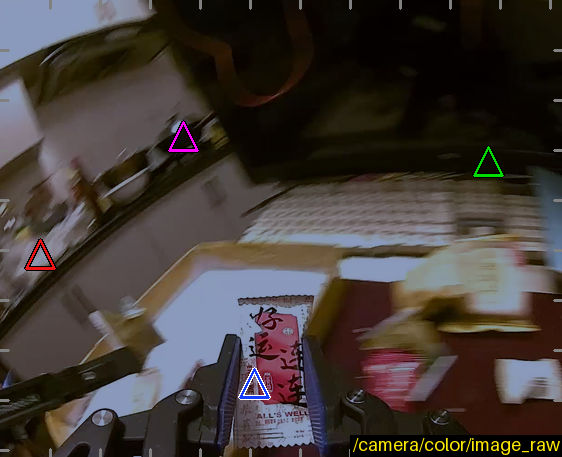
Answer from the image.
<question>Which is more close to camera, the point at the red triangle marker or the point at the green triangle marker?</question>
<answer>point at the green triangle marker</answer>
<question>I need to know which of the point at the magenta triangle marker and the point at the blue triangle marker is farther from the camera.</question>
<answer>point at the magenta triangle marker</answer>
